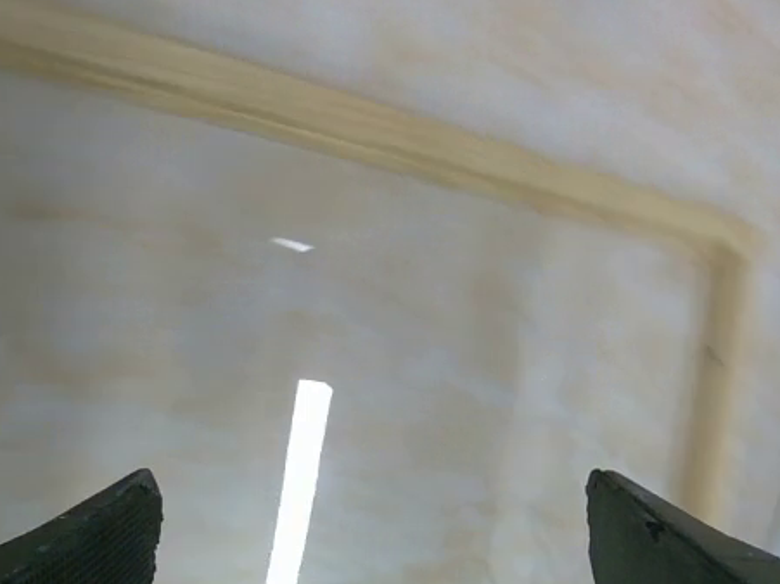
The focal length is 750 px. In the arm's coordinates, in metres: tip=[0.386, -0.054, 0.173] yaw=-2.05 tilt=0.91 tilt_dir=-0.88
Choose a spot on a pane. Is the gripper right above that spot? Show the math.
Pane: at (125, 325)
Going straight down, the gripper lands at: (192, 424)
Gap right in the image ≈ -0.024 m
Gap up in the image ≈ 0.038 m
Image right, in the arm's axes = (cos(yaw), sin(yaw)) = (cos(-2.05), sin(-2.05)) = (-0.461, -0.887)
Image up, in the arm's axes = (-sin(yaw), cos(yaw)) = (0.887, -0.461)
Move = gap right × image right + gap up × image up = -0.024 × (-0.461, -0.887) + 0.038 × (0.887, -0.461) = (0.045, 0.004) m
Target = tip + move = (0.386, -0.054) + (0.045, 0.004) = (0.431, -0.050) m
Length of the move = √(0.045² + 0.004²) = 0.045 m
Lined up (within 0.02 m)? 0.045 ≥ 0.02, so no
